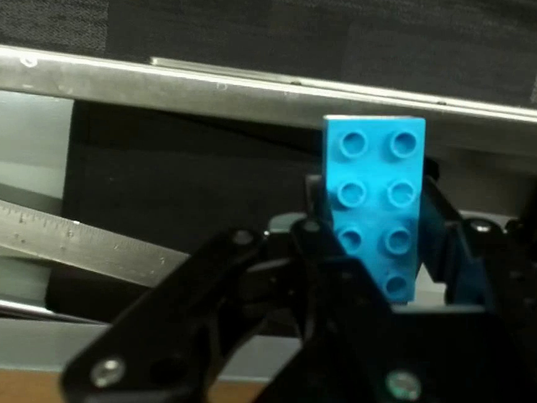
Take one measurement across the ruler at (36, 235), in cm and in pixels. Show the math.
Real size ~ 2.9 cm
Endpoints: (30, 257), (43, 212)
Apparent size = sqrt((43 - 30)**2 + (257 - 212)**2) = 47 px
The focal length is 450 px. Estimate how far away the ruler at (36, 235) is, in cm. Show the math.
Distance = focal length * real size / apparent size = 450 * 2.9 / 47 = 27.8 cm
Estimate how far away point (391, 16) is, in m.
1.052
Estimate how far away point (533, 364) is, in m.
0.071
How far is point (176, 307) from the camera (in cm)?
9.2
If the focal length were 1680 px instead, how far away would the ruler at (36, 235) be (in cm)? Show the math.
Distance = focal length * real size / apparent size = 1680 * 2.9 / 47 = 103.7 cm
